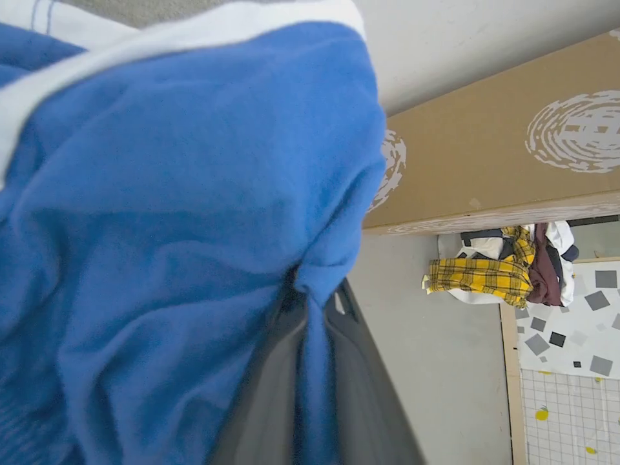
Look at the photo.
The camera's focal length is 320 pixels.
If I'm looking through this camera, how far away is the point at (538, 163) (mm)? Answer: Roughly 502 millimeters from the viewpoint.
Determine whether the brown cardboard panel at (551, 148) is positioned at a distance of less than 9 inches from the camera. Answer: no
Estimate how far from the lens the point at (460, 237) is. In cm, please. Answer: Depth: 109.8 centimeters.
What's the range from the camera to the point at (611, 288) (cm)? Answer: 130.2 centimeters.
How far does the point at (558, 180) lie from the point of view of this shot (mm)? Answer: 485 millimeters or so.
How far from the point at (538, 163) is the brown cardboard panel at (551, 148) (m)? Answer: Around 0.028 meters.
